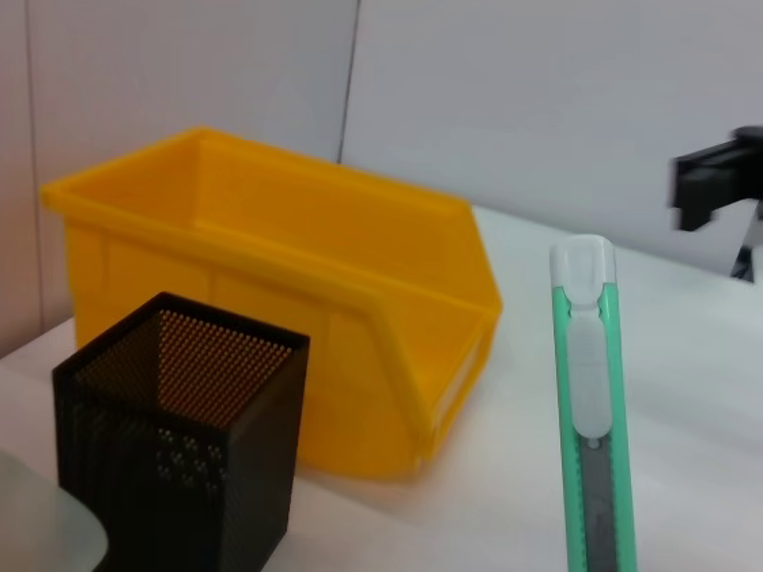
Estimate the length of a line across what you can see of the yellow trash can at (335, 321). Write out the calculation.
Real span ~ 24.1 cm
Edge pixels: (65, 246), (486, 363)
Span in pixels = sqrt((486 - 65)**2 + (363 - 246)**2) = 437 px
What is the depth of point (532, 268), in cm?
71.2
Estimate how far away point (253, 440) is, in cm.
31.4
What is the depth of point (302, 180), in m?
0.505
